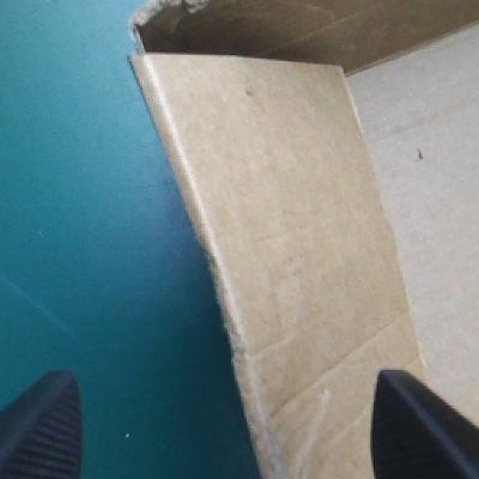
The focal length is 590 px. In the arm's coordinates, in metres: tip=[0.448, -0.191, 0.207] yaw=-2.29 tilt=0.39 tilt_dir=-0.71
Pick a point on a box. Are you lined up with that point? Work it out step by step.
Box: at (431, 242)
Where the gripper would land: (232, 340)
Offset right in the picture ~ 0.084 m
Offset up in the picture ~ 0.038 m
Picture right, in the arm's axes = (cos(yaw), sin(yaw)) = (cos(-2.29), sin(-2.29)) = (-0.659, -0.752)
Picture up, in the arm's axes = (-sin(yaw), cos(yaw)) = (0.752, -0.659)
Move = offset right * picture right + offset up * picture up = 0.084 * (-0.659, -0.752) + 0.038 * (0.752, -0.659) = (-0.027, -0.088) m
New position = tip + move = (0.448, -0.191) + (-0.027, -0.088) = (0.421, -0.279) m
Length of the move = sqrt((-0.027)**2 + (-0.088)**2) = 0.092 m
Lined up (within 0.02 m)? 0.092 >= 0.02, so no
